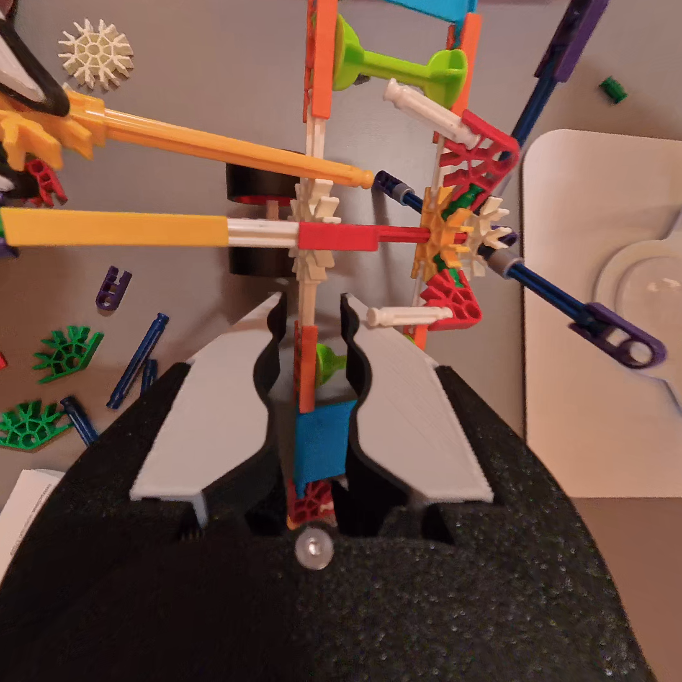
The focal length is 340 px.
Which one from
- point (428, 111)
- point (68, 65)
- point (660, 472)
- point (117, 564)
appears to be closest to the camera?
point (117, 564)

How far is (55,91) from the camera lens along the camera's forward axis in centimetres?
6.2

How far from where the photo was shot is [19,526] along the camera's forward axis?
0.489 ft

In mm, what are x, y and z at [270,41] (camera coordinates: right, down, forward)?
(-44, -184, 197)

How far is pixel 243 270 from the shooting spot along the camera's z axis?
0.16m

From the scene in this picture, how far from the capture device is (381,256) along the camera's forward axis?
203 mm

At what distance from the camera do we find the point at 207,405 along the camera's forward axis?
0.08 m

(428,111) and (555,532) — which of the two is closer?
(555,532)

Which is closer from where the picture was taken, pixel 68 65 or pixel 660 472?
pixel 68 65

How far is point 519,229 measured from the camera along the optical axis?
8.60 inches

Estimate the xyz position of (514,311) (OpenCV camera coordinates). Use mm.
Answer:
(105, -20, 215)

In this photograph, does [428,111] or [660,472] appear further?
[660,472]

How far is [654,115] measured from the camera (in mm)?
239

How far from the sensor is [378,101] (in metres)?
0.21

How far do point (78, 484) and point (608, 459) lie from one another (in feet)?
0.86

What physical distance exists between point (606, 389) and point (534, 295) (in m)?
0.07

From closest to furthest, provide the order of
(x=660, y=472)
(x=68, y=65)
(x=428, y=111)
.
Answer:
1. (x=428, y=111)
2. (x=68, y=65)
3. (x=660, y=472)

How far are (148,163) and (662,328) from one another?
318 mm

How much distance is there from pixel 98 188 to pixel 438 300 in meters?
0.19

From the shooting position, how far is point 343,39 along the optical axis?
101 mm

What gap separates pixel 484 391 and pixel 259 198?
166 millimetres

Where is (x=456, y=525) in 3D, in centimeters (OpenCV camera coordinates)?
(2.0, 3.2, 6.1)
